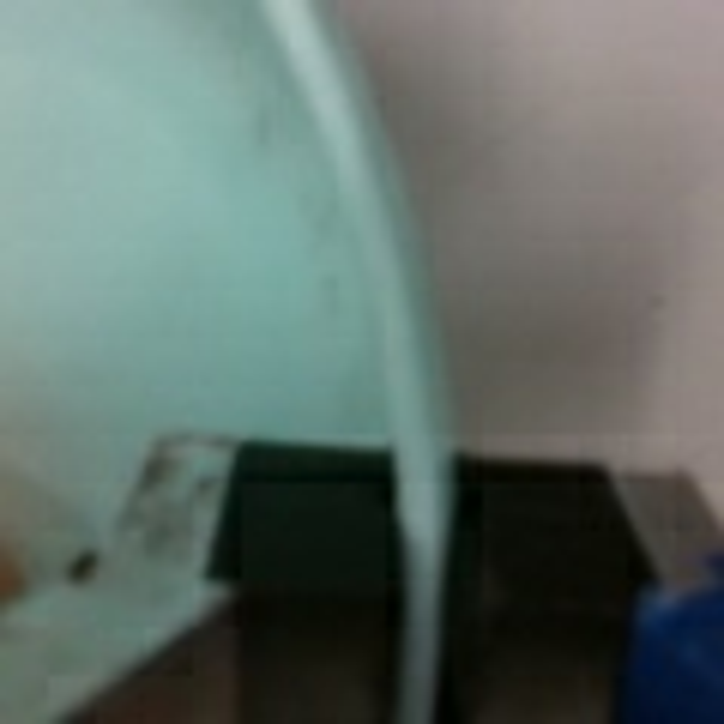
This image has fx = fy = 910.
the spot at pixel (546, 87) depth from viewpoint (cm): 15
the spot at pixel (449, 292) z-depth (cm): 16
the spot at pixel (618, 45) depth (cm): 15
estimated depth of the spot at pixel (558, 117) (cm): 15
direct distance the spot at pixel (618, 45)–the spot at pixel (503, 63) (cm): 2
point-to-point distance the spot at pixel (558, 117)–the spot at pixel (509, 159) (cm): 1
est. distance the spot at pixel (606, 27) to the spot at pixel (449, 292) (cm): 5
the spot at pixel (509, 159) observed depth (cm): 15
